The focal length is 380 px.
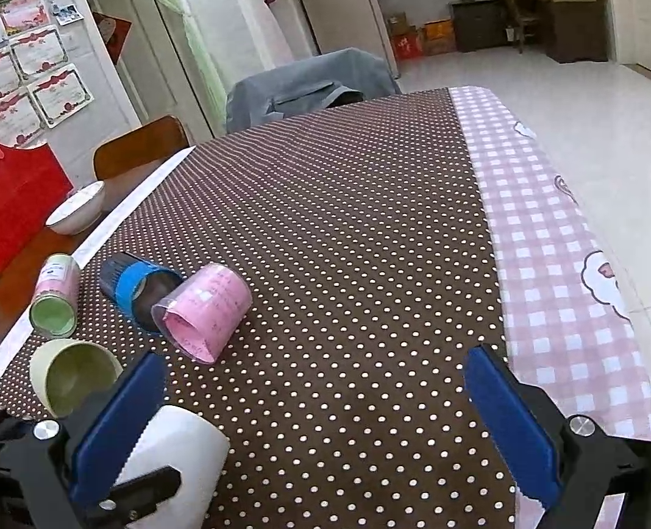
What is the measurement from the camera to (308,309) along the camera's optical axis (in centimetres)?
29.7

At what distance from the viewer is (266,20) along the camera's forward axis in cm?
208.2

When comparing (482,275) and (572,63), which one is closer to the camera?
(482,275)

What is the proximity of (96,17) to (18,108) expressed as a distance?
53.02 inches

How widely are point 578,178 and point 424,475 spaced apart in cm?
166.4

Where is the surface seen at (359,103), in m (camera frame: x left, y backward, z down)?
(-0.068, -0.692, -0.314)

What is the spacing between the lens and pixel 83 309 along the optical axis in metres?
0.410

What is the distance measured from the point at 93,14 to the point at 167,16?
54.1cm

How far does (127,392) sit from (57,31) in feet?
5.813

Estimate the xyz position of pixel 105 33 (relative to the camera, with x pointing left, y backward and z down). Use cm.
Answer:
(142.2, -178.9, -147.9)

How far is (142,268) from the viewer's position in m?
0.311

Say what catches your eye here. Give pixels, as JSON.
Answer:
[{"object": "white bowl", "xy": [76, 209]}]

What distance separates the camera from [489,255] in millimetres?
277

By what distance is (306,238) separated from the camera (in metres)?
0.374

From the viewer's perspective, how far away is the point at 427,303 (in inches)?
10.37

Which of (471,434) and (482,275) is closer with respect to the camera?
(471,434)

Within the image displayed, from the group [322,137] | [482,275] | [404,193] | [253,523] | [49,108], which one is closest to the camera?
[253,523]

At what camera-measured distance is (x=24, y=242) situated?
0.824 metres
